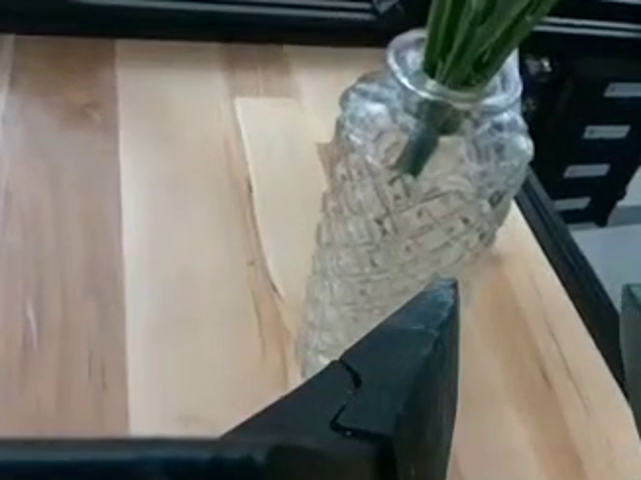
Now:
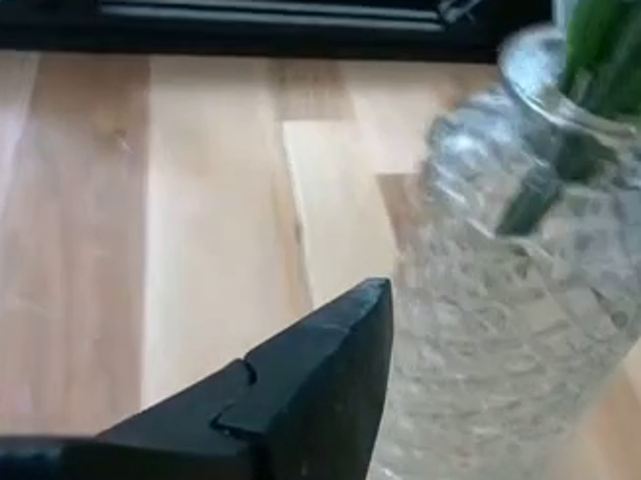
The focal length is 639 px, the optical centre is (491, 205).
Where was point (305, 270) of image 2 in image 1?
[255, 217]
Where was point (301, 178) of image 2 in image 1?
[251, 145]
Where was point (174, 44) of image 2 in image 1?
[135, 29]
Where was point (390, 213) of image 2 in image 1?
[327, 174]
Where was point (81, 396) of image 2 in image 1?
[76, 311]
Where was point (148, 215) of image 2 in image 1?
[121, 174]
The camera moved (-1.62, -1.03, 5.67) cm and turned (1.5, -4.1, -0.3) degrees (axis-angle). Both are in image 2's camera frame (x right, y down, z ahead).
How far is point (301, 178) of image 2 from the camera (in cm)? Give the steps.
Match in image 1: (251, 145)
Lens distortion: small
Without the rotation = (251, 145) rotated by (-1.5, 4.1, 0.3) degrees = (303, 162)
Parallax in y = 162 - 178 = -16 px
Pixels from centre = 162 - 205 = -43 px
Depth = (focal length * move down - pixels from centre * move ahead) / parallax = (639 * (-1.03) - (-43) * 5.67) / (-16) = (-658.17 - (-243.81)) / (-16) = -414.36 / (-16) = 25.9 cm
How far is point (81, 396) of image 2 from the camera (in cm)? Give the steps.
Match in image 1: (76, 311)
Lens distortion: small
Without the rotation = (76, 311) rotated by (-1.5, 4.1, 0.3) degrees = (136, 321)
Parallax in y = 321 - 396 = -75 px
Pixels from centre = 321 - 205 = 116 px
Depth = (focal length * move down - pixels from centre * move ahead) / parallax = (639 * (-1.03) - 116 * 5.67) / (-75) = (-658.17 - 657.72) / (-75) = -1315.89 / (-75) = 17.5 cm
